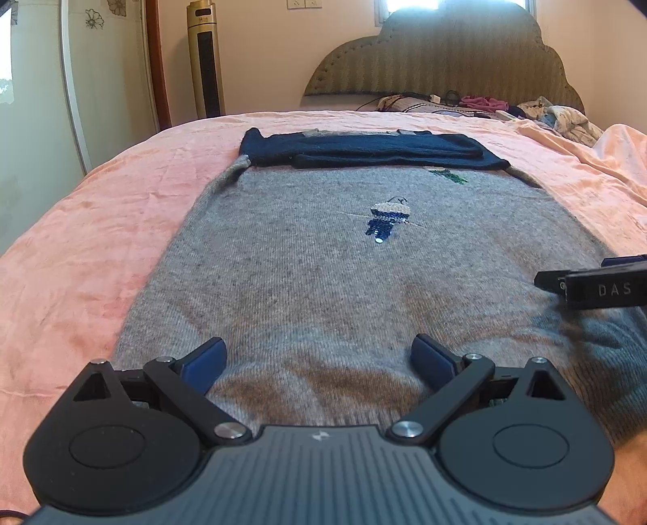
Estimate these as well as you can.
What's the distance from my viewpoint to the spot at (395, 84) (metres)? 1.304 metres
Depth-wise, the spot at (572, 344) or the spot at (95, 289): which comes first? The spot at (572, 344)
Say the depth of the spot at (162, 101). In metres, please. 1.224 metres
